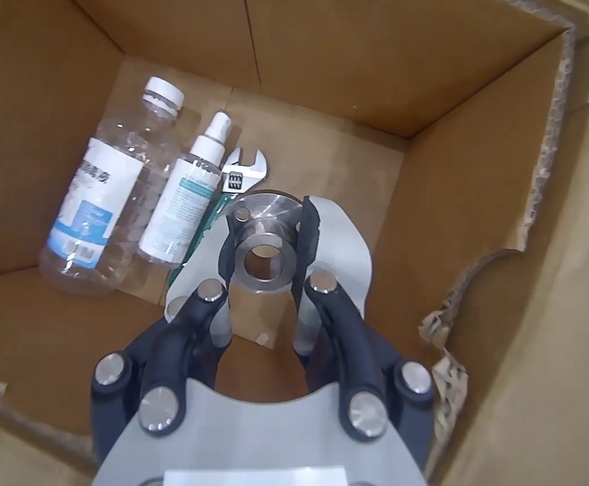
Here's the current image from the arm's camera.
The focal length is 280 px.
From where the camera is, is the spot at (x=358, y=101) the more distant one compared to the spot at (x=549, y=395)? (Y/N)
Y
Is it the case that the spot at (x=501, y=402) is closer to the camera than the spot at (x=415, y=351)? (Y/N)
Y
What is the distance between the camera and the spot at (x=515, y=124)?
Roughly 11.8 centimeters from the viewpoint.
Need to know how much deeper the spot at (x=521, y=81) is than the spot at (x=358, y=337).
Around 4.4 centimeters deeper.
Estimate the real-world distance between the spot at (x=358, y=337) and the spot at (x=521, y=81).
That's roughly 13.7 centimeters.
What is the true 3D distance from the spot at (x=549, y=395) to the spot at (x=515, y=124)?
The distance is about 10.7 centimeters.
